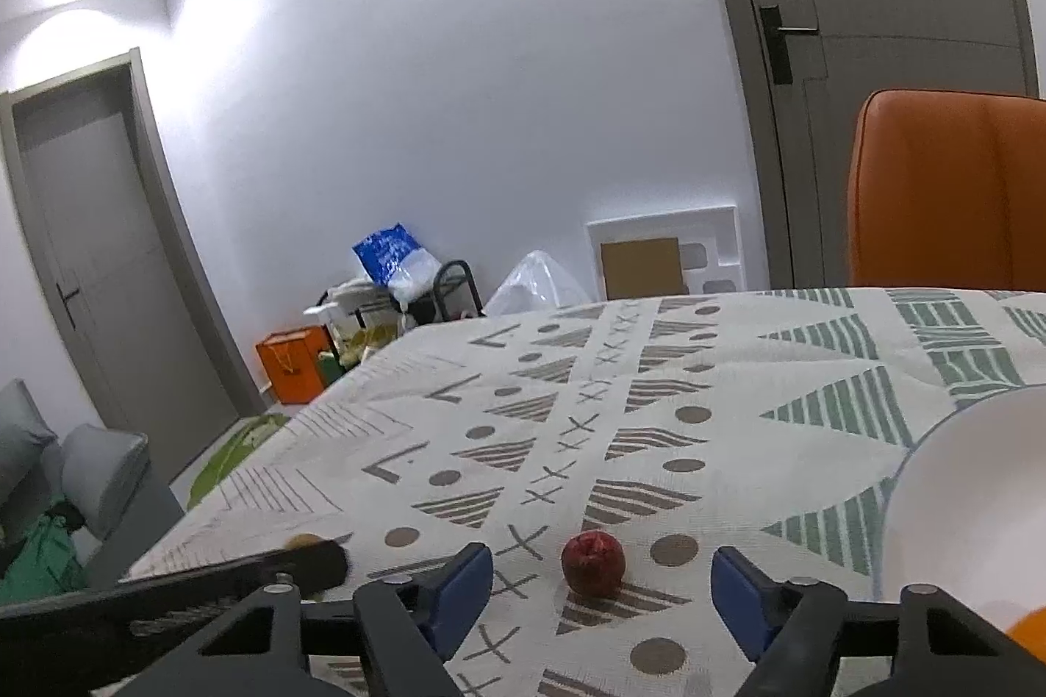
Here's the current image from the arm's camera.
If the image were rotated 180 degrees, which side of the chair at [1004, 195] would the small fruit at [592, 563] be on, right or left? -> right
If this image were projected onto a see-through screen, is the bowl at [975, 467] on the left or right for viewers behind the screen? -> left
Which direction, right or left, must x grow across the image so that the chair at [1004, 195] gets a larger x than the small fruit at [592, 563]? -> right
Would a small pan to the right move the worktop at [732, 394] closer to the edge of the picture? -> no
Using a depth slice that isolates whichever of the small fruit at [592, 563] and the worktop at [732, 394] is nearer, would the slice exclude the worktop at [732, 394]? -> yes
